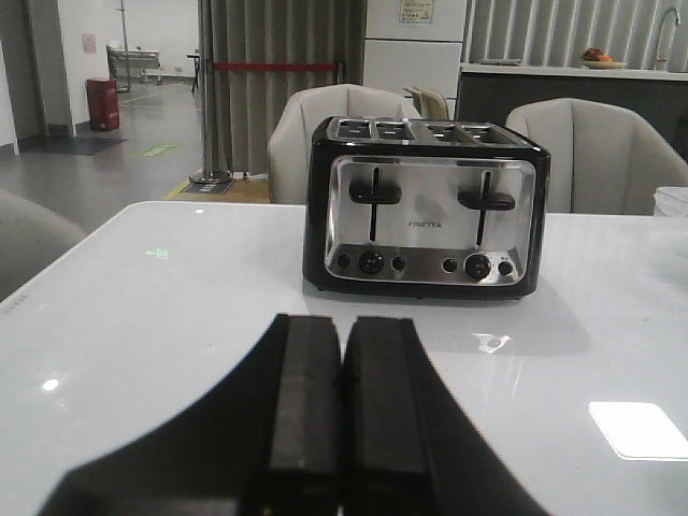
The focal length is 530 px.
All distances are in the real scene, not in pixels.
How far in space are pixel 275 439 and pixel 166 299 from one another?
0.546m

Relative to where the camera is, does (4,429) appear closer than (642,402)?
Yes

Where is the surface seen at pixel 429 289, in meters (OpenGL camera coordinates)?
(0.094, -0.062, -0.587)

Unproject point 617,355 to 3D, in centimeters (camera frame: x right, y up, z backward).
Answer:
(26.2, -11.6, -51.0)

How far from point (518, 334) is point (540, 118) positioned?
1118 millimetres

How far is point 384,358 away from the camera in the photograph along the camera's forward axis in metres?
0.098

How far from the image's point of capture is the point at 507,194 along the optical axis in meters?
0.558

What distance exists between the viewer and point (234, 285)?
0.625 m

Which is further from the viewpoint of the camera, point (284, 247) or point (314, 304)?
point (284, 247)

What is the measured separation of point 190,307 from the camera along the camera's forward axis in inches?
22.41

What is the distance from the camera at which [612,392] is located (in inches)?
17.79

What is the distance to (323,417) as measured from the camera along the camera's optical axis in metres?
0.081

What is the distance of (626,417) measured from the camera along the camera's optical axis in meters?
0.422

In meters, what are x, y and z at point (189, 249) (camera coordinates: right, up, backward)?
(-0.214, -0.022, -0.730)

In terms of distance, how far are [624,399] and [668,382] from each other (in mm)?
59

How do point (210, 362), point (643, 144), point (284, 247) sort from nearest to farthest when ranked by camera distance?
point (210, 362) < point (284, 247) < point (643, 144)

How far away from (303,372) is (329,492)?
1.01 inches

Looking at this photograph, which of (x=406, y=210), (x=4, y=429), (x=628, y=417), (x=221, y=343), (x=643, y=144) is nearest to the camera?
(x=4, y=429)

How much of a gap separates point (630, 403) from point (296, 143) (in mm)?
1242

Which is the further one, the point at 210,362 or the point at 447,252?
the point at 447,252

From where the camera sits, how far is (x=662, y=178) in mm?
1423

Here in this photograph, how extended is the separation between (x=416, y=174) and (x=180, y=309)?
29.0 cm

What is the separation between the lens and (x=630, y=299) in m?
0.630
